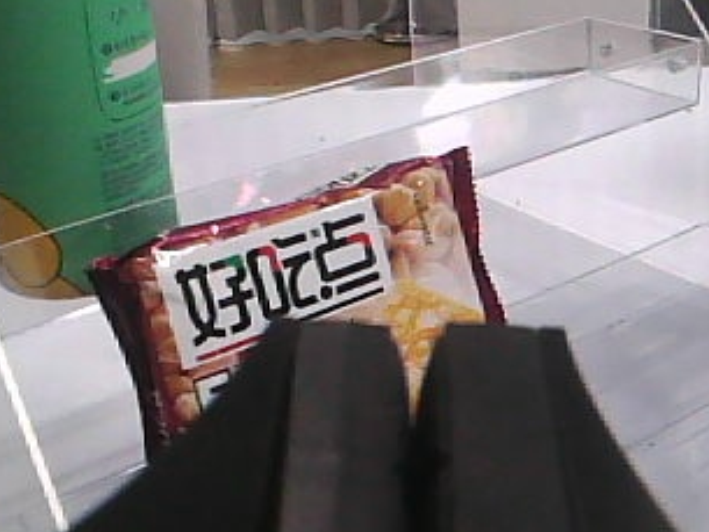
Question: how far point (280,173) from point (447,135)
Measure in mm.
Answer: about 85 mm

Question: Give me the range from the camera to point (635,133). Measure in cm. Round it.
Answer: about 79 cm

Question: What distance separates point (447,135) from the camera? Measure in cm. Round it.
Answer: about 46 cm

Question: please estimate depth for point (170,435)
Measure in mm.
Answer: about 359 mm

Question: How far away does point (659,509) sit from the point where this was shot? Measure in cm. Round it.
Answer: about 9 cm

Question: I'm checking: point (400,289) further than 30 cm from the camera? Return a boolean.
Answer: true

